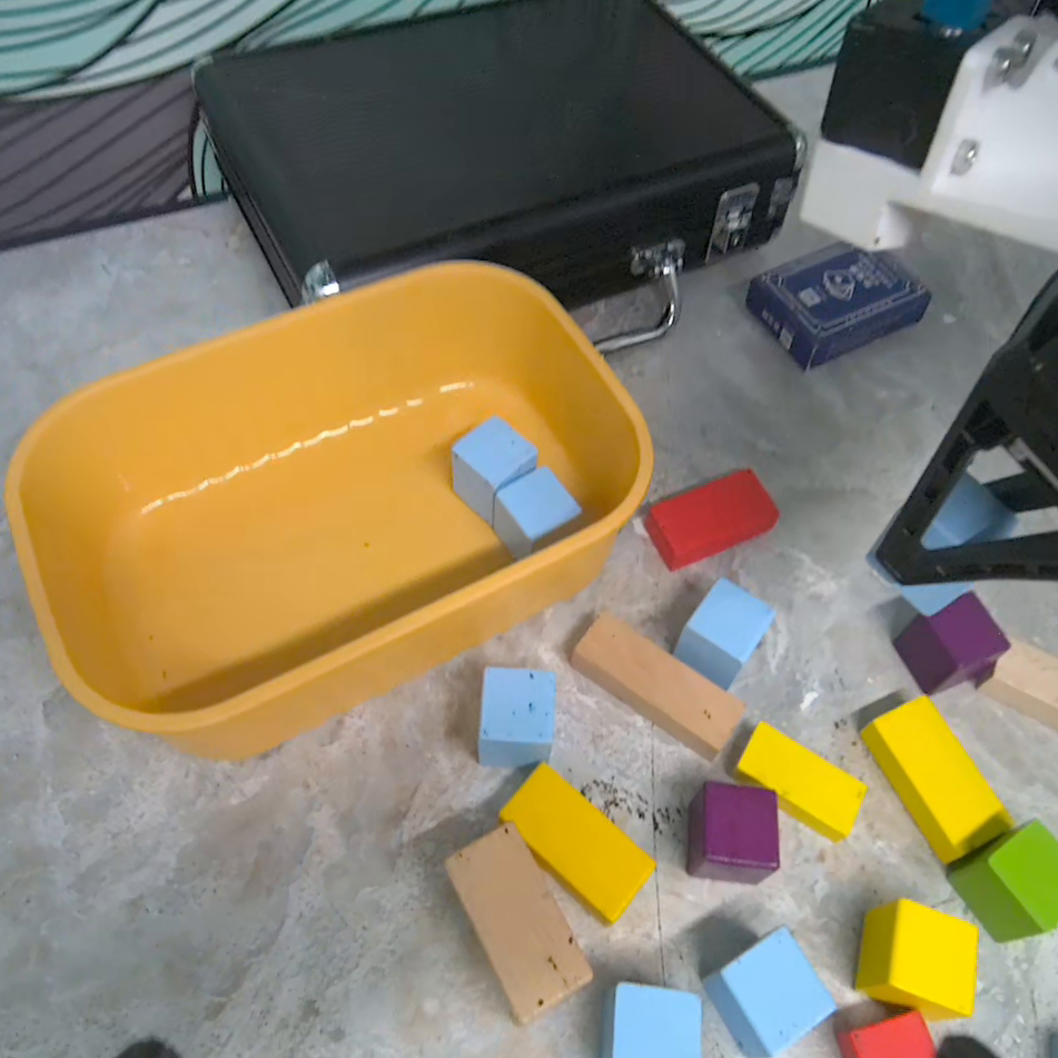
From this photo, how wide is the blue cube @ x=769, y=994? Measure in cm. 3.5
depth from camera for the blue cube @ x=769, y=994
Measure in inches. 10.2
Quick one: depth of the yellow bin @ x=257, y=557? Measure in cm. 35.4
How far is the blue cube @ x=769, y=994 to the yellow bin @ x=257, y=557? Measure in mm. 278
